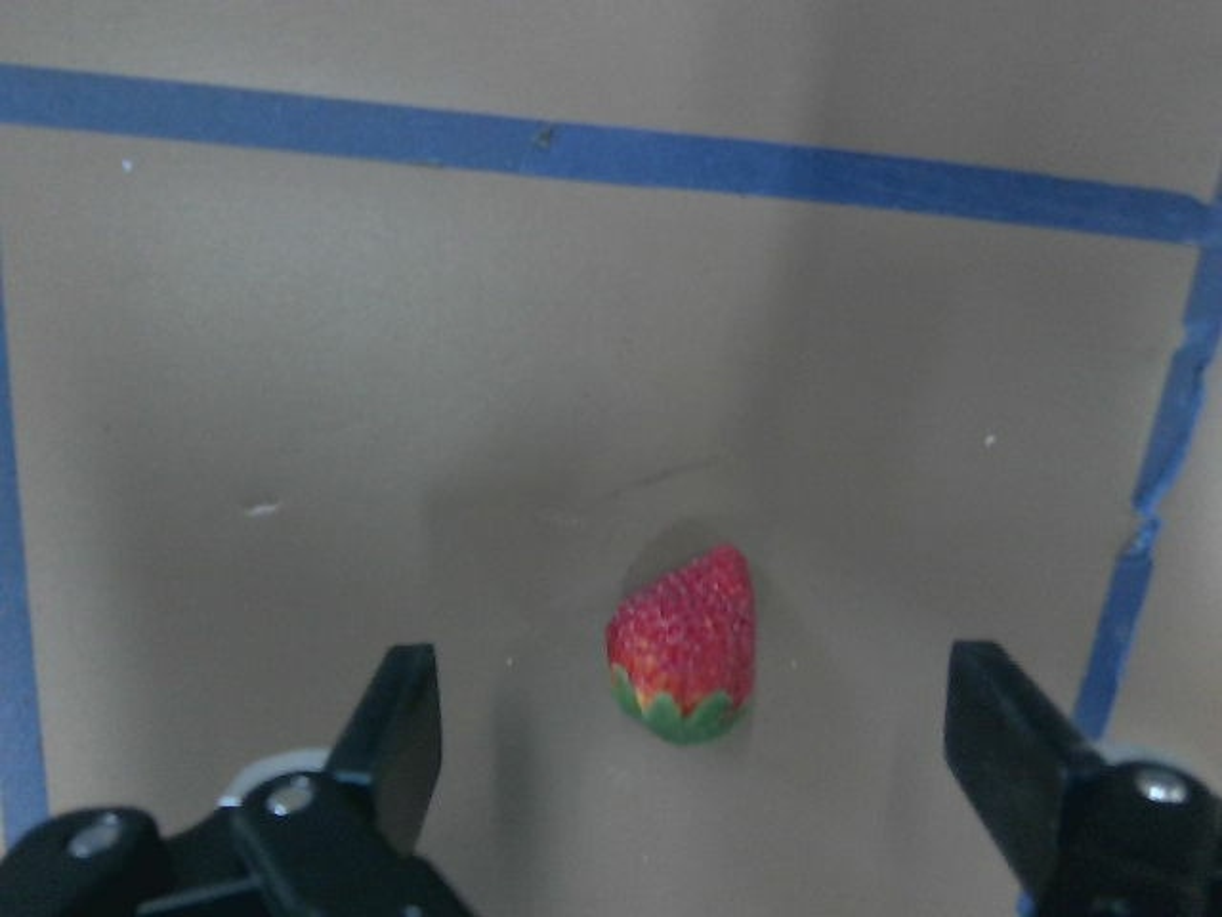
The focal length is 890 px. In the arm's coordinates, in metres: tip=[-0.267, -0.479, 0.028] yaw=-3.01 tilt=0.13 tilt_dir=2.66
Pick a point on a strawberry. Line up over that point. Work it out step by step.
Strawberry: at (680, 635)
Where the gripper would land: (682, 642)
Gap right in the picture: about 0.000 m
Gap up in the picture: about 0.001 m
Picture right, in the arm's axes = (cos(yaw), sin(yaw)) = (cos(-3.01), sin(-3.01)) = (-0.991, -0.131)
Picture up, in the arm's axes = (-sin(yaw), cos(yaw)) = (0.131, -0.991)
Move = gap right * picture right + gap up * picture up = 0.000 * (-0.991, -0.131) + 0.001 * (0.131, -0.991) = (0.000, -0.001) m
New position = tip + move = (-0.267, -0.479) + (0.000, -0.001) = (-0.267, -0.480) m
Distance to move = sqrt(0.000^2 + (-0.001)^2) = 0.001 m
Lined up already (within 0.02 m)? 0.001 < 0.02, so yes
